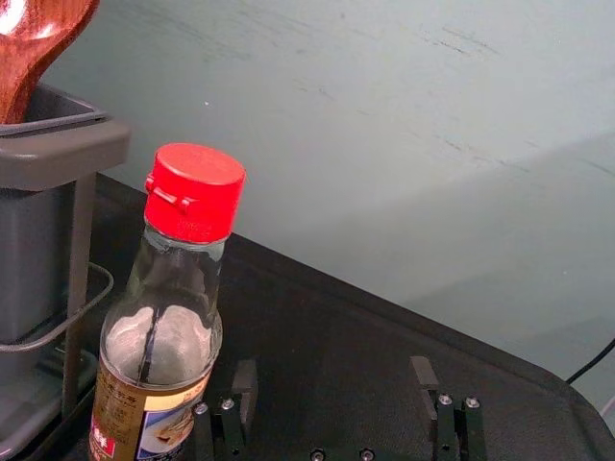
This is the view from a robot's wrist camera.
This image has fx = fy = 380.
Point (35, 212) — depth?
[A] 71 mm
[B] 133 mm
B
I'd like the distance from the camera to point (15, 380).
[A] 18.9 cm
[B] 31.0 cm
A
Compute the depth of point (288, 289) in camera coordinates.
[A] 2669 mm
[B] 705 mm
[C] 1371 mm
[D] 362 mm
D
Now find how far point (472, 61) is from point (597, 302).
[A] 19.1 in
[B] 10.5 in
A
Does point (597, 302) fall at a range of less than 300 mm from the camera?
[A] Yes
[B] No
B
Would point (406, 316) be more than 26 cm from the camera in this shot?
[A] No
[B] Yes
B
